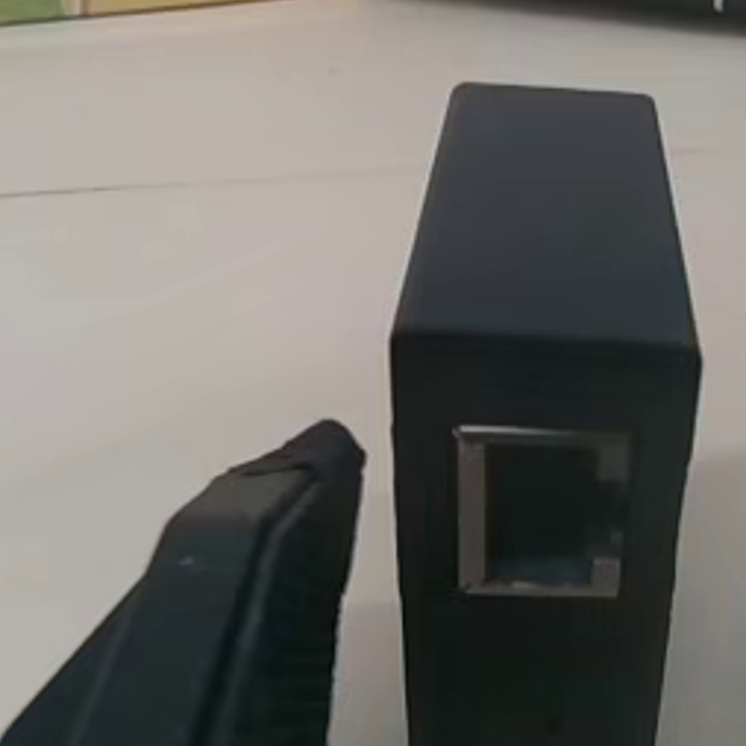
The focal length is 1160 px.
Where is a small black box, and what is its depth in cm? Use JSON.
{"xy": [547, 345], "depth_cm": 7.5}
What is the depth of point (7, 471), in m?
0.149
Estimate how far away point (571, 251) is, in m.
0.085
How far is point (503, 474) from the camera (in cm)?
7.9
